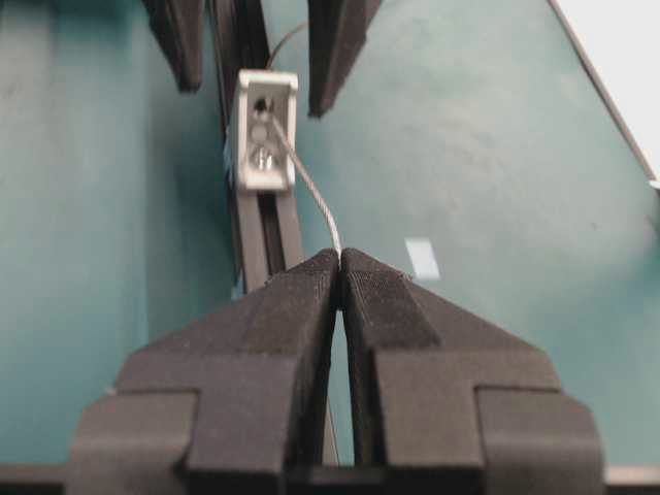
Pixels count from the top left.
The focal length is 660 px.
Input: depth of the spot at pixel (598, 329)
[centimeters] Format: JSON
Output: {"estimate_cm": 10.3}
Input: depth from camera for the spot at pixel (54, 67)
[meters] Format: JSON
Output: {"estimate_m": 0.275}
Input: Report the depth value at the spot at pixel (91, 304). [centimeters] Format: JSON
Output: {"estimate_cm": 12.7}
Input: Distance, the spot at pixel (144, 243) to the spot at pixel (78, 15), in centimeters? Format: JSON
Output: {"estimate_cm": 13.0}
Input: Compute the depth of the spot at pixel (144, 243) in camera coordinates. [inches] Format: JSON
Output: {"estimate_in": 9.3}
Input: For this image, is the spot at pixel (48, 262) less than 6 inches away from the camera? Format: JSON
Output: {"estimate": false}
